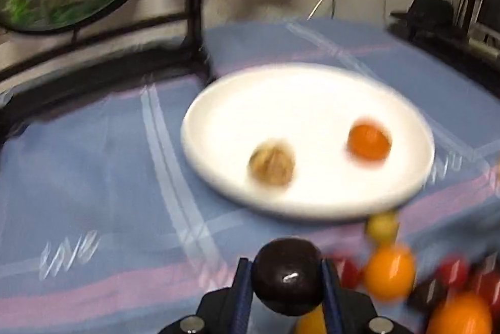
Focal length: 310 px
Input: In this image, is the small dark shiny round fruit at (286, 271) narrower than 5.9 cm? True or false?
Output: true
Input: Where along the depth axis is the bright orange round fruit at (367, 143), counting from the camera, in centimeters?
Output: about 28.4 cm
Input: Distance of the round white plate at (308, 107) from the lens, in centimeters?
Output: about 36.9 cm
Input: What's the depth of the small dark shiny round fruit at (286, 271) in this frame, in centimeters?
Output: about 10.8 cm
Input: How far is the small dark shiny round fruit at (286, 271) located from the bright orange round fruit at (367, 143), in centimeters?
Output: about 20.5 cm
